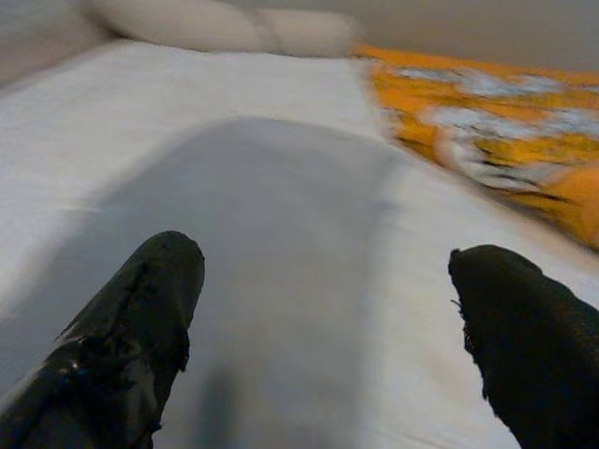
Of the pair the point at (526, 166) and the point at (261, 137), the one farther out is the point at (526, 166).
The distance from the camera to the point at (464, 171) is 0.549 meters.
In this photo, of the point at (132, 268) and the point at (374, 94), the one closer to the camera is the point at (132, 268).
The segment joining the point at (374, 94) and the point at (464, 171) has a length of 0.348 meters.
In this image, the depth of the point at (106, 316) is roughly 0.064 meters.
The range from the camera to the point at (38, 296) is 0.193 meters.
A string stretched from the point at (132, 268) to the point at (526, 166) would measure 0.547 meters.
